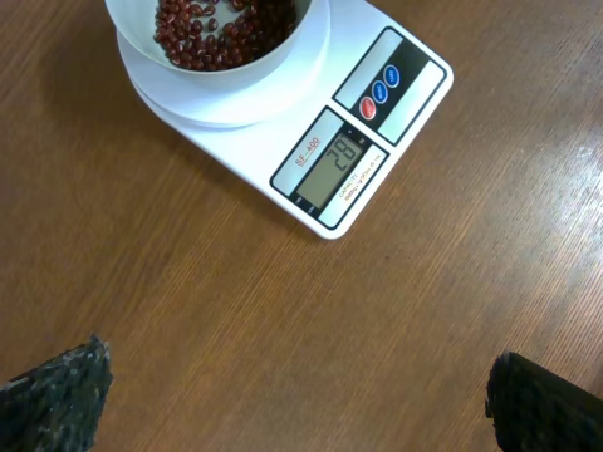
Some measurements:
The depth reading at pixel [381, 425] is 27.9 centimeters.
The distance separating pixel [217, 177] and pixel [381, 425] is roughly 20.9 centimeters.
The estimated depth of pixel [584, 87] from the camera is 30.3 centimeters.
